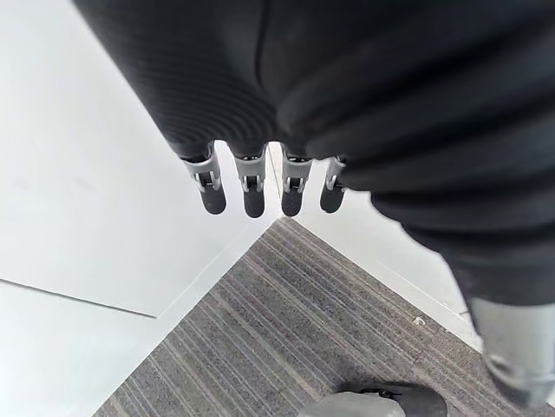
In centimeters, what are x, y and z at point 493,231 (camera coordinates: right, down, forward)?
(6.0, 0.4, 7.5)

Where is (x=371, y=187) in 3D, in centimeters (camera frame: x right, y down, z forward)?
(2.8, -0.9, 8.3)

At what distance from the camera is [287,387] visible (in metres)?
0.55

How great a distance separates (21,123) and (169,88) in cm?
21.9

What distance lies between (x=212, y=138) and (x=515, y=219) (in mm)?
92

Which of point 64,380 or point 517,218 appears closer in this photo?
point 517,218

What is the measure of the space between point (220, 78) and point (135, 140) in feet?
0.88

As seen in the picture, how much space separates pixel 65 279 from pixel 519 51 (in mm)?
429

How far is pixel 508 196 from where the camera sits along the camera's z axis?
0.07 meters

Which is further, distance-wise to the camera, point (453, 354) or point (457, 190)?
point (453, 354)

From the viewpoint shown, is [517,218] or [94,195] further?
[94,195]

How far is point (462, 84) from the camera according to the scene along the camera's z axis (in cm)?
5.2

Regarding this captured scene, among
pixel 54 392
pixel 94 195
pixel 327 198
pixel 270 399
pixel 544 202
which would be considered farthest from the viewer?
pixel 270 399

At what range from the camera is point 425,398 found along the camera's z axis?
1.616 feet

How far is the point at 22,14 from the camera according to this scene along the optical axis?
164 mm

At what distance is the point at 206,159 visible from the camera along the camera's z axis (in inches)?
4.33

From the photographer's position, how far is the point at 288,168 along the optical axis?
14.0 cm

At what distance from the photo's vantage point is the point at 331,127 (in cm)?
7.0

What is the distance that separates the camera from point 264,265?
0.66 metres

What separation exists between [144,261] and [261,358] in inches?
13.18

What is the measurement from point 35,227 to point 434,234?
0.34 metres

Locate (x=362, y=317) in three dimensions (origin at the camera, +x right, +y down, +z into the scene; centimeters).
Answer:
(16.8, 21.8, 56.9)

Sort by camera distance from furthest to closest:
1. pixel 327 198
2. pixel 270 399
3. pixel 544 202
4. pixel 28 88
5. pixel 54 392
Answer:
pixel 270 399 > pixel 54 392 > pixel 28 88 > pixel 327 198 > pixel 544 202
